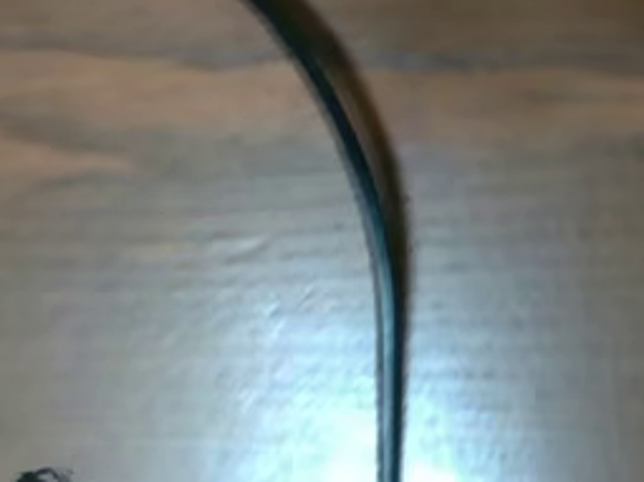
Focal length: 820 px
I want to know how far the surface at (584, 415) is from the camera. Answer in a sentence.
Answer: Seen from the camera, the surface at (584, 415) lies at a depth of 6.6 in.
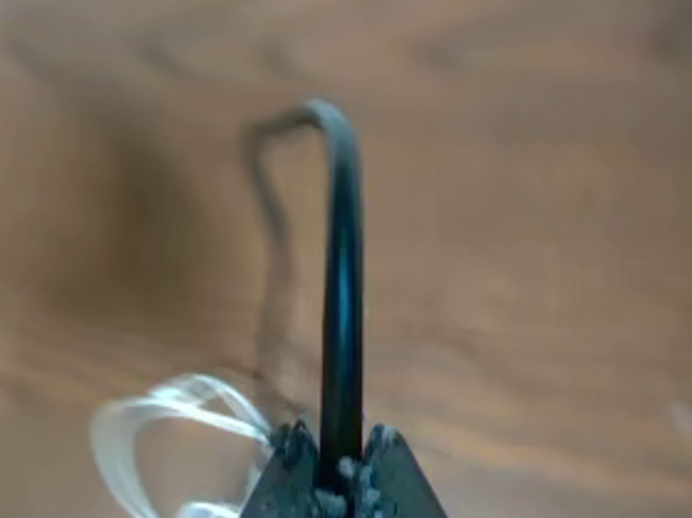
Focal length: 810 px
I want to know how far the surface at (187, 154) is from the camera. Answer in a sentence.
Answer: Seen from the camera, the surface at (187, 154) lies at a depth of 20.5 in.
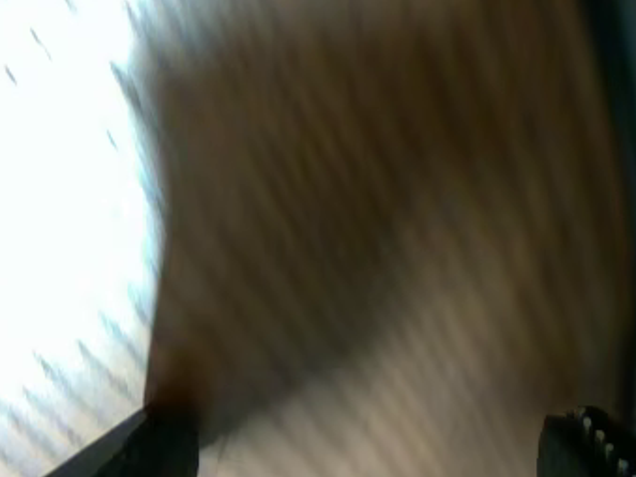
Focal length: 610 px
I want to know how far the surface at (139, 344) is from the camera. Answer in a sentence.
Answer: Seen from the camera, the surface at (139, 344) lies at a depth of 3.5 in.
